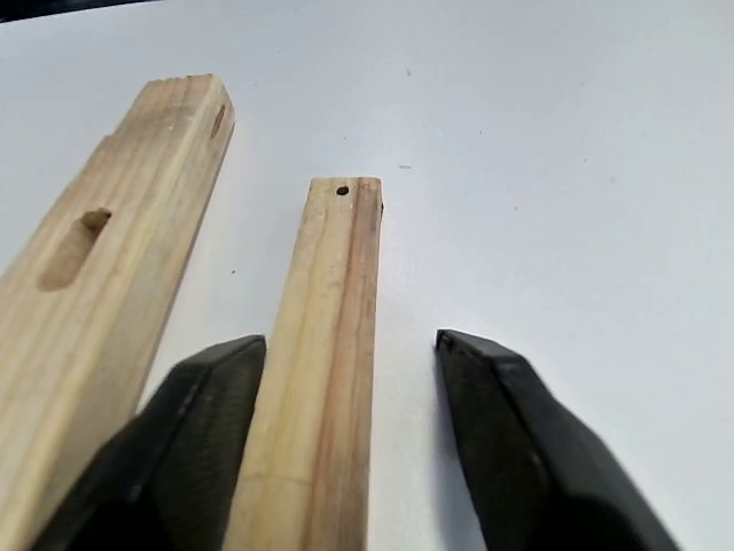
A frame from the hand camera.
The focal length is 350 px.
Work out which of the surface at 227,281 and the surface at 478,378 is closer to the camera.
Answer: The surface at 478,378.
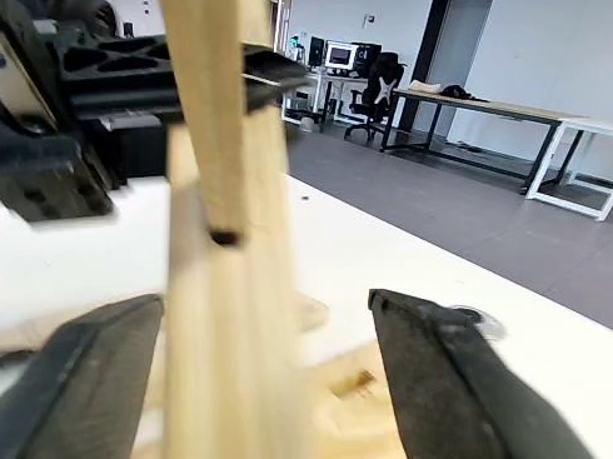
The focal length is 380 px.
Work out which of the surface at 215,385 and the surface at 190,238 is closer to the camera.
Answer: The surface at 215,385.
